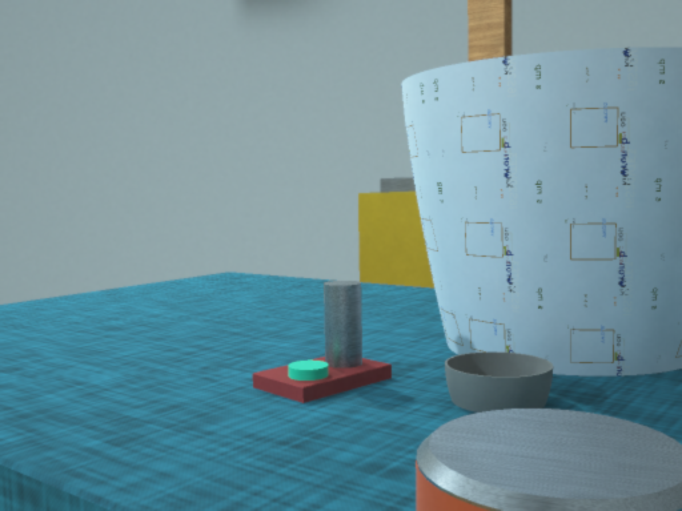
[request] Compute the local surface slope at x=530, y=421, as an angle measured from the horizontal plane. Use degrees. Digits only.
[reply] 0
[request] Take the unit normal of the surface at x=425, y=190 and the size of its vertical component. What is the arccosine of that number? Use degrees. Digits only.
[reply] 80
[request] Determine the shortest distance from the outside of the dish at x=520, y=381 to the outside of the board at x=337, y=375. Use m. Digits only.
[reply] 0.046
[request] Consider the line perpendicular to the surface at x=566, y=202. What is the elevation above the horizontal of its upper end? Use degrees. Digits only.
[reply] 10
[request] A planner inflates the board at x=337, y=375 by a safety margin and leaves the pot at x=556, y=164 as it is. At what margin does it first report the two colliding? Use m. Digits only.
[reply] 0.065
